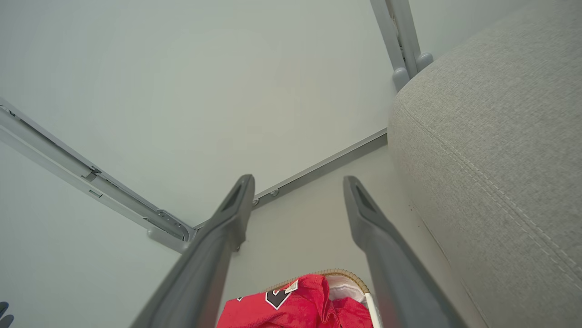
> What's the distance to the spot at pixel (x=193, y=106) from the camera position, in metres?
I'd estimate 0.661 metres.
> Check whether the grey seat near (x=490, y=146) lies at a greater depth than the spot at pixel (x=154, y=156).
No
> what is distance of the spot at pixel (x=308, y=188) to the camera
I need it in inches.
34.9 inches.
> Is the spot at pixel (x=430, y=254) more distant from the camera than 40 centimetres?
Yes
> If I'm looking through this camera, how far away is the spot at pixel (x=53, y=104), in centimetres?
Roughly 61.5 centimetres from the viewpoint.
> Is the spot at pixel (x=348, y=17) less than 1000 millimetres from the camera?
Yes
